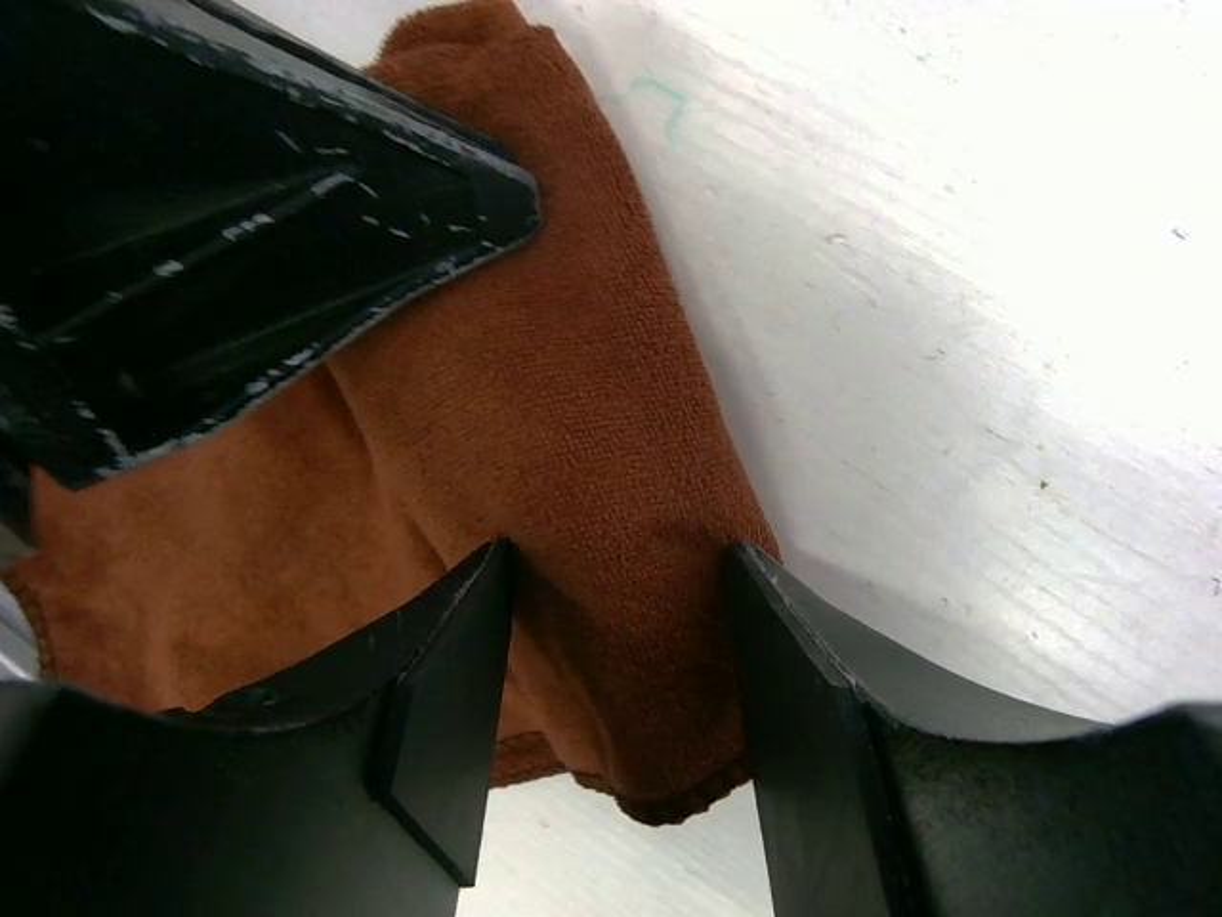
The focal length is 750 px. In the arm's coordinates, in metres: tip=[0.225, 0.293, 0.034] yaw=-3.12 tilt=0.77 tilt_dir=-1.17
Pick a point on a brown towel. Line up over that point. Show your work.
Brown towel: pixel (531, 405)
Spot straight below the gripper: (619, 560)
Error right in the picture ≈ -0.014 m
Error up in the picture ≈ 0.030 m
Picture right, in the arm's axes = (cos(yaw), sin(yaw)) = (cos(-3.12), sin(-3.12)) = (-1.000, -0.022)
Picture up, in the arm's axes = (-sin(yaw), cos(yaw)) = (0.022, -1.000)
Move = error right · picture right + error up · picture up = -0.014 · (-1.000, -0.022) + 0.030 · (0.022, -1.000) = (0.015, -0.030) m
Target = tip + move = (0.225, 0.293) + (0.015, -0.030) = (0.240, 0.263) m
Distance to move = √(0.015² + (-0.030)²) = 0.034 m
Lined up to begin with (within 0.02 m)? 0.034 ≥ 0.02, so no
